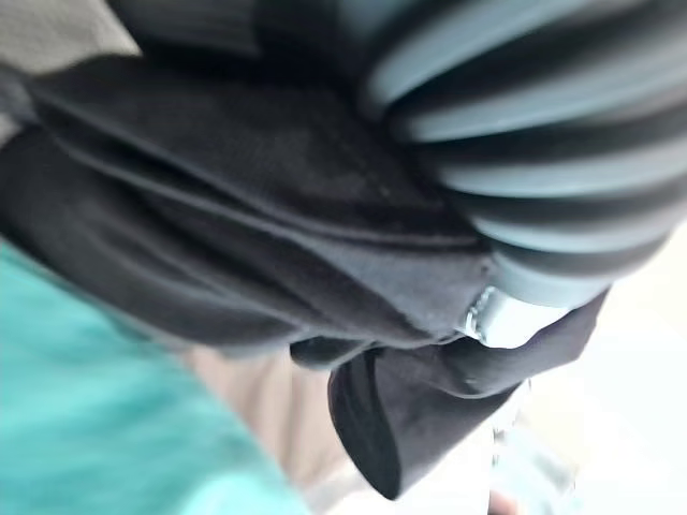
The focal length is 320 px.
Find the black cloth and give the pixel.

(x=267, y=215)

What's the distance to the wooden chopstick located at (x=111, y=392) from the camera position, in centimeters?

wooden chopstick not found

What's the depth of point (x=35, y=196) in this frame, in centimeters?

11.3

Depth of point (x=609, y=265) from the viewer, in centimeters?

7.3

